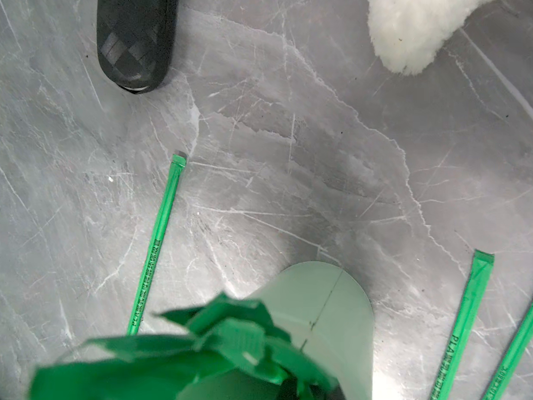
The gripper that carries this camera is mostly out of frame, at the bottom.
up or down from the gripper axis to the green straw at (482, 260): down
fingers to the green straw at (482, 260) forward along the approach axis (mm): 132
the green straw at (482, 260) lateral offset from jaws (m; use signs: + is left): -0.140
